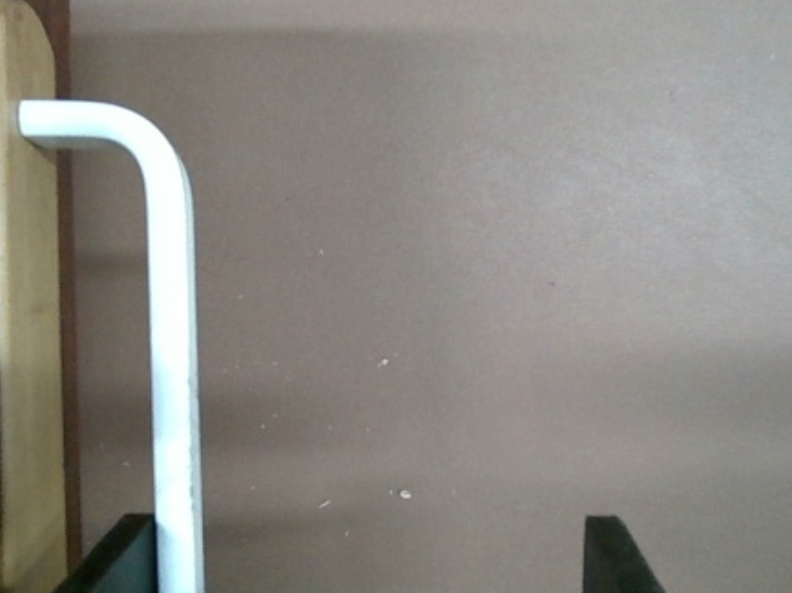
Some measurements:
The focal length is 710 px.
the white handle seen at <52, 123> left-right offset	6 centimetres to the left
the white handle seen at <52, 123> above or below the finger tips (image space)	above
